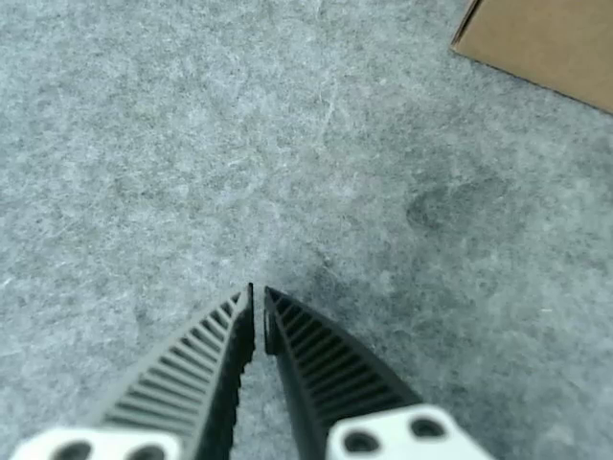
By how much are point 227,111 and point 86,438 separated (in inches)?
6.01

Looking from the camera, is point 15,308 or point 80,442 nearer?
point 80,442

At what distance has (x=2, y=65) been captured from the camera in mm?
205

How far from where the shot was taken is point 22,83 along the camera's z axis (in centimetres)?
20.3

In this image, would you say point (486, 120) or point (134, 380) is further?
point (486, 120)

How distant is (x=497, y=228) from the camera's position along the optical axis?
0.588 ft

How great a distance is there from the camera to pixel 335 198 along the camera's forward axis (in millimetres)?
184

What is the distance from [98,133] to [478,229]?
170mm

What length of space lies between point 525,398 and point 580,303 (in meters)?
0.044

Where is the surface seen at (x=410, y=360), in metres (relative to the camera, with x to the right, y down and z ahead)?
(0.041, 0.049, 0.168)

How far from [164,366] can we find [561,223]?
0.539 ft

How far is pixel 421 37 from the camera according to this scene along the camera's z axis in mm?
199

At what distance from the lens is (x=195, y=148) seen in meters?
0.190

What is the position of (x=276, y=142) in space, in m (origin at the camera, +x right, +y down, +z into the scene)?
(-0.013, -0.040, 0.190)

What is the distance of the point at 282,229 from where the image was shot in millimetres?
181

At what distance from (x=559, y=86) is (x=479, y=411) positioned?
142 millimetres

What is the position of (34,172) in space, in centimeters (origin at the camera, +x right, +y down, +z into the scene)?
(-11.8, -2.7, 19.0)

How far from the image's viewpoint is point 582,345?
0.553 ft

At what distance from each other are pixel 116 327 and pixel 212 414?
0.357 ft

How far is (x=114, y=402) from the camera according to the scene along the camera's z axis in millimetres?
83
